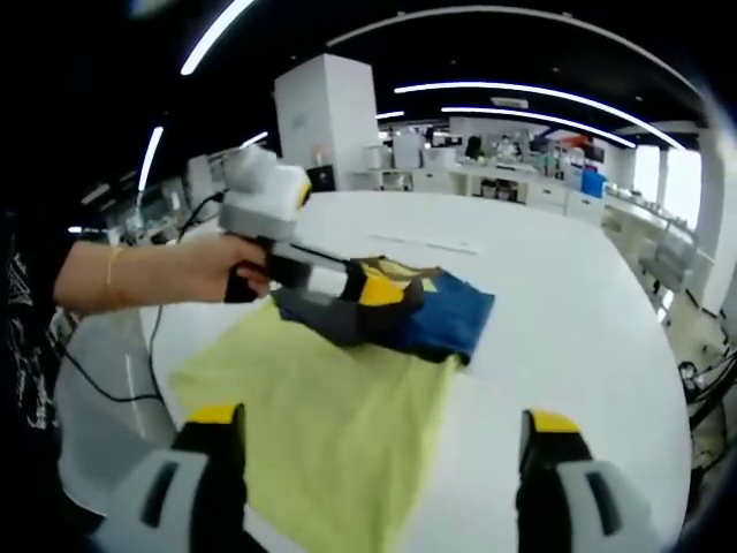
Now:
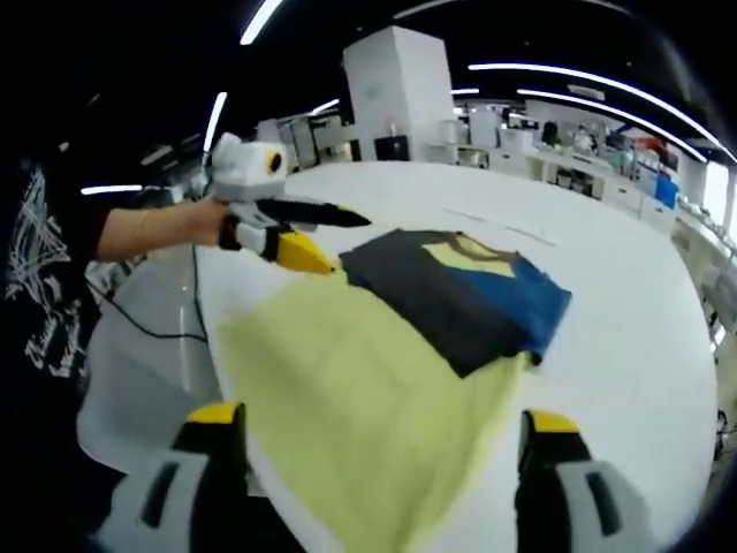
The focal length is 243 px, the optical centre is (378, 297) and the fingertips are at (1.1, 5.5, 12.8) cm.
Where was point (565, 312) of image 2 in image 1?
[490, 314]
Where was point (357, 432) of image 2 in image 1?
[311, 453]
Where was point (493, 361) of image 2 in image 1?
[424, 368]
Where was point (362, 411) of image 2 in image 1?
[312, 434]
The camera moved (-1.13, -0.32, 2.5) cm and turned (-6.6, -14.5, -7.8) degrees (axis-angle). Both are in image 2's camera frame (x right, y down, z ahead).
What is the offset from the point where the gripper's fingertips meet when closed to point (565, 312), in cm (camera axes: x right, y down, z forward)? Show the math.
Same point in image 1: (490, 314)
Lens distortion: too large to triangulate
Estimated depth ≈ 25.1 cm
Right of the camera ≈ 24.8 cm
Down from the camera ≈ 2.1 cm
Offset = (right, down, depth) - fingertips = (24.8, 2.1, 25.1) - (1.1, 5.5, 12.8) = (23.7, -3.4, 12.3) cm
Would closing now pinch that exact spot? no
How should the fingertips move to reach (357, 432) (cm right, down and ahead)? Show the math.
Same point in image 1: (311, 453)
Lens distortion: too large to triangulate
Estimated depth ≈ 18.9 cm
Right of the camera ≈ -1.9 cm
Down from the camera ≈ 11.9 cm
Offset = (right, down, depth) - fingertips = (-1.9, 11.9, 18.9) - (1.1, 5.5, 12.8) = (-3.0, 6.4, 6.1) cm
Would closing now pinch that exact spot? no
